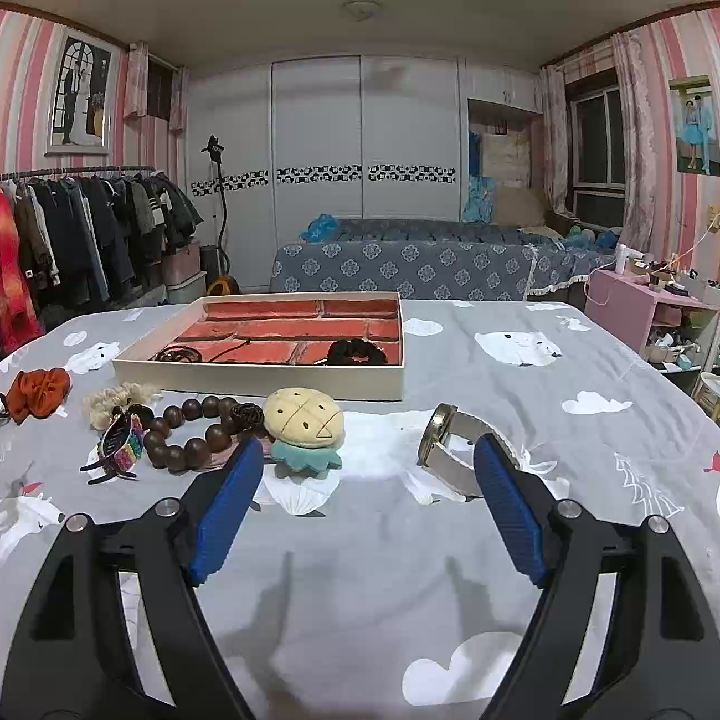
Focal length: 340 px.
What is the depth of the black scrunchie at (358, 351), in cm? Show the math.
Physical span ≈ 6.0 cm
Edge pixels: (328, 351), (384, 351)
Span in pixels = 384 − 328 = 56 px
Depth = focal length × physical span / span in pixels = 340 × 6.0 / 56 = 36.4 cm
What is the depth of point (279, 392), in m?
0.256
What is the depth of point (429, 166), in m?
3.129
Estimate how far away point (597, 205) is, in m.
2.463
